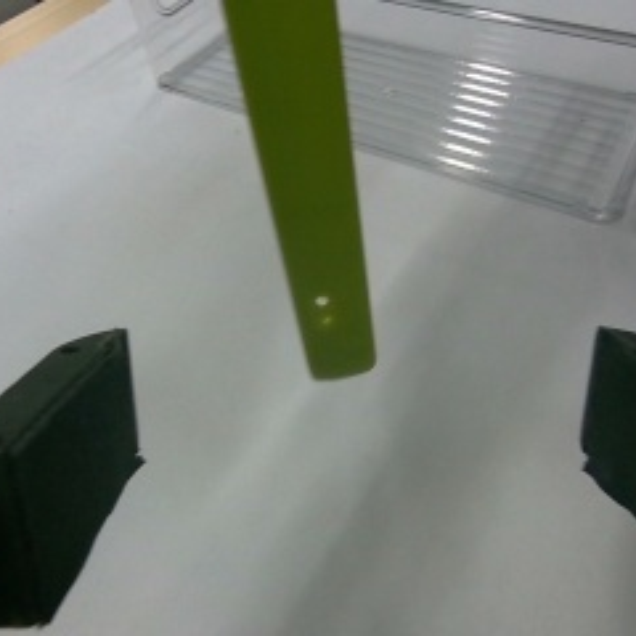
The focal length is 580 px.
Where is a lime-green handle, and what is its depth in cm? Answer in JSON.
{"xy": [282, 30], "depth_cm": 8.0}
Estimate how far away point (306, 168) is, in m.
0.092
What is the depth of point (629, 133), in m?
0.270
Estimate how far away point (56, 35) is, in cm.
37.9
